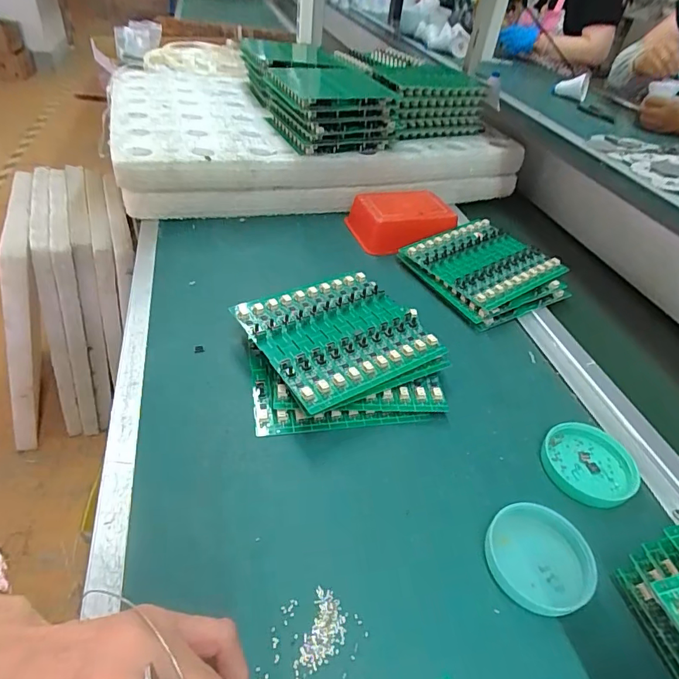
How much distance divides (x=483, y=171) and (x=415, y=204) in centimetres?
14.7

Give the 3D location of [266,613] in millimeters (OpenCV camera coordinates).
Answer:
(-41, 152, 253)

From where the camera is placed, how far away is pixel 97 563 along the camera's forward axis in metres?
0.262

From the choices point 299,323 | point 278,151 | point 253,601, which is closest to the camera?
point 253,601

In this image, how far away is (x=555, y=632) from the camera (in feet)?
0.860

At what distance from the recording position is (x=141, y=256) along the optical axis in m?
0.498

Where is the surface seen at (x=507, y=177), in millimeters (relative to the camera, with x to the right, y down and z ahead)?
(251, -241, 680)

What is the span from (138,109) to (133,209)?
8.04 inches

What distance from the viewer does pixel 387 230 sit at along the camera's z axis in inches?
21.82

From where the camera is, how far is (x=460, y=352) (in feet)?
1.433

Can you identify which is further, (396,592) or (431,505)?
(431,505)

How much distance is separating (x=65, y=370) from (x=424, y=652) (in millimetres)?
1031

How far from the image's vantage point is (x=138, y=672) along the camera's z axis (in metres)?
0.171

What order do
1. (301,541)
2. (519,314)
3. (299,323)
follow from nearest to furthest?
(301,541) → (299,323) → (519,314)

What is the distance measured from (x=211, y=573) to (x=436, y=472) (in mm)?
164

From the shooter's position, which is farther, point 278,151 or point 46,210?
point 46,210

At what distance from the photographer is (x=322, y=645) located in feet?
0.802

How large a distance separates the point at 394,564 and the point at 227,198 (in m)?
0.455

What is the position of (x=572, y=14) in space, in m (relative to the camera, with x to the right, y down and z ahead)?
(0.786, -1.096, 1.537)

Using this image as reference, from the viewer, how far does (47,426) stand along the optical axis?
3.673 ft

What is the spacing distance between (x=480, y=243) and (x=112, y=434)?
1.423ft

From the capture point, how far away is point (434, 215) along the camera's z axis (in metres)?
0.557
